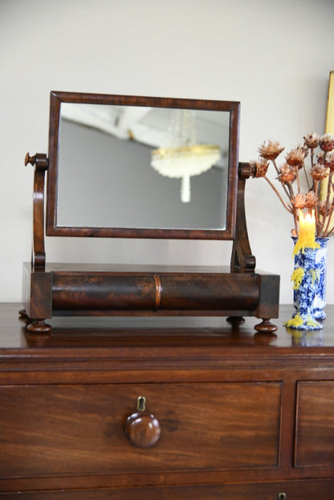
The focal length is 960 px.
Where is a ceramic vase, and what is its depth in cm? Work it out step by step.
Pixel: (309, 287)
Edges: (305, 329), (315, 238)
Size in the image = sqrt((315 - 305)**2 + (329 - 238)**2) = 92 px
True size ~ 19.1 cm
Depth = focal length * true size / size in the image = 960 * 19.1 / 92 = 199.3 cm
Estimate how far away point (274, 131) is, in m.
2.31
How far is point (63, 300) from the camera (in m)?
1.80
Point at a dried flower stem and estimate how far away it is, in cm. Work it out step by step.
Pixel: (279, 195)
Edges: (264, 175), (291, 212)
Size in the image = sqrt((291 - 264)**2 + (212 - 175)**2) = 46 px
True size ~ 10.9 cm
Depth = focal length * true size / size in the image = 960 * 10.9 / 46 = 227.5 cm
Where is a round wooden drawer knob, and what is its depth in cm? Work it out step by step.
Pixel: (142, 426)
Edges: (138, 397), (145, 447)
Size in the image = sqrt((145 - 138)**2 + (447 - 397)**2) = 50 px
True size ~ 9.0 cm
Depth = focal length * true size / size in the image = 960 * 9.0 / 50 = 172.8 cm
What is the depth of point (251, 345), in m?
1.79
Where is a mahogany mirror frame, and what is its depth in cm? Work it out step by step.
Pixel: (131, 231)
Edges: (49, 165), (237, 170)
Size in the image = sqrt((237 - 49)**2 + (170 - 165)**2) = 188 px
True size ~ 37.5 cm
Depth = focal length * true size / size in the image = 960 * 37.5 / 188 = 191.5 cm
